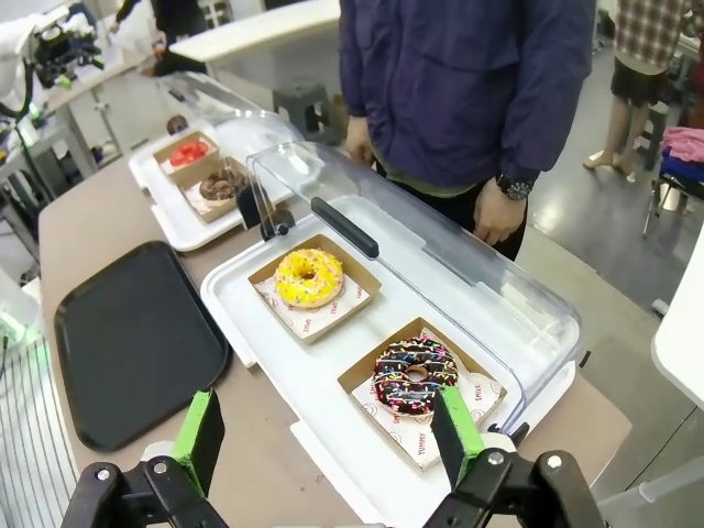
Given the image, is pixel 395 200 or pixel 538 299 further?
pixel 395 200

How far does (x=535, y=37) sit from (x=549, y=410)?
474mm

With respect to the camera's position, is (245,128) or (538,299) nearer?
(538,299)

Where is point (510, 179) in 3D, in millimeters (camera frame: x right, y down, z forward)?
(262, -153, 614)

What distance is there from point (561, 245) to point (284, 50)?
7.413 feet

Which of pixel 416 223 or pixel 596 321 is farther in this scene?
pixel 596 321

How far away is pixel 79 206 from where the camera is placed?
0.820m

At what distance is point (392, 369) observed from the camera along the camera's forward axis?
1.390 feet

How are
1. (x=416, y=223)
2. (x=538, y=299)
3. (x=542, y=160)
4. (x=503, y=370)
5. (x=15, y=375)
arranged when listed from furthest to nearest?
(x=15, y=375), (x=542, y=160), (x=503, y=370), (x=416, y=223), (x=538, y=299)

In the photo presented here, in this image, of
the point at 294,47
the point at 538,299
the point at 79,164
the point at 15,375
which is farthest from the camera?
the point at 294,47

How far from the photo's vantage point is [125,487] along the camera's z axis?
0.294 ft

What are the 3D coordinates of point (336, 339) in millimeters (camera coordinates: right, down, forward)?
(-21, 85, 500)

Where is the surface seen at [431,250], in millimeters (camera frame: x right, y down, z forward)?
(70, -19, 349)

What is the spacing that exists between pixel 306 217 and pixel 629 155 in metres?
2.317

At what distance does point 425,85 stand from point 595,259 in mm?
1493

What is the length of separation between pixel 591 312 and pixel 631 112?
1.301m

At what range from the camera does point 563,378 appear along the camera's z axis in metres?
0.405

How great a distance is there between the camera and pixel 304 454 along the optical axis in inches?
16.11

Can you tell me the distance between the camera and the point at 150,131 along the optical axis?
2.665 m

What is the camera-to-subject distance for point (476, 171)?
657mm

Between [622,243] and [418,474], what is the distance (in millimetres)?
1842

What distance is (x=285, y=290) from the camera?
1.719ft

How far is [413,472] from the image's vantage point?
14.96 inches
